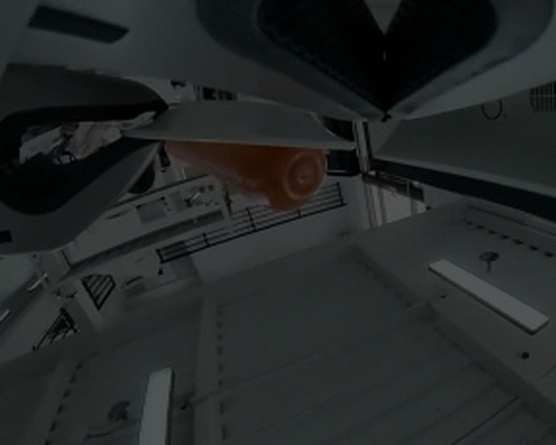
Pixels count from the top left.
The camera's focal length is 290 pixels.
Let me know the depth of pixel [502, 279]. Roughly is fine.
Around 2.3 m
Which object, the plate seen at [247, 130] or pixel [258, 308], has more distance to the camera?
Pixel [258, 308]
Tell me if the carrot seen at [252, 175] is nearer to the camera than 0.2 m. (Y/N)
Y
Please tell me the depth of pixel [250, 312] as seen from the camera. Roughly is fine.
Around 3.2 m
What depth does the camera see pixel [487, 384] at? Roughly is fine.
Around 1.4 m
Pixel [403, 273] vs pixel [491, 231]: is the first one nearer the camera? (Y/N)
Y
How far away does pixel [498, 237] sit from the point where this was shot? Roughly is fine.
Around 3.1 m
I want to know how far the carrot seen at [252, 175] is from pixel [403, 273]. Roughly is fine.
Around 3.0 m
